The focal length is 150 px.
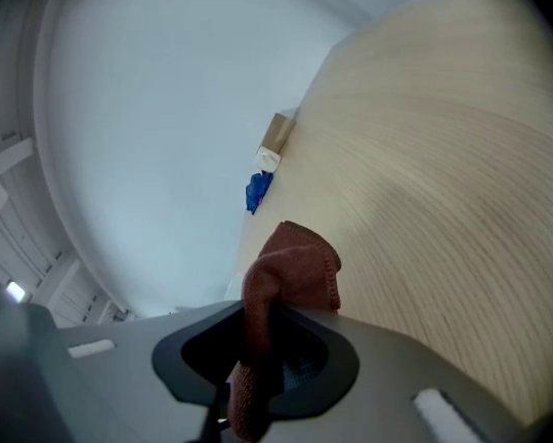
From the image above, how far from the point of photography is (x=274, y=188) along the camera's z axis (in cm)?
51.6

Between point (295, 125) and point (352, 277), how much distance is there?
2.030 feet

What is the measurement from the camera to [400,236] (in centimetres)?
11.2

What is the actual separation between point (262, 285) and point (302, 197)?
9.66 inches

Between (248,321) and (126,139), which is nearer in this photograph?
(248,321)

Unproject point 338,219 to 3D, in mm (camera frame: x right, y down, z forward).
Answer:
(79, -2, 192)

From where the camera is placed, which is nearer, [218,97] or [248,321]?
[248,321]

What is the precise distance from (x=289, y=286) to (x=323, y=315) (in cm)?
2.7

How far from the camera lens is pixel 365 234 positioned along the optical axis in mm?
147

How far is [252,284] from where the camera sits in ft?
0.295

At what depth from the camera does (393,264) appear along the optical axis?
109 mm

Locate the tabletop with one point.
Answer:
(441, 169)

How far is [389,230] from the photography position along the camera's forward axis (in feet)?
0.406

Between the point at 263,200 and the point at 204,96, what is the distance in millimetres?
537

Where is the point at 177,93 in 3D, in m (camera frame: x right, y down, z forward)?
(-0.421, -0.578, 0.491)

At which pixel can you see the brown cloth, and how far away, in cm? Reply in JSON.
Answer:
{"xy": [294, 265], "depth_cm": 9.6}

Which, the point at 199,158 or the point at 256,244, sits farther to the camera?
the point at 199,158

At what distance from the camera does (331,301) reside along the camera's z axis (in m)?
0.099

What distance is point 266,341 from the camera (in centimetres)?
8.8
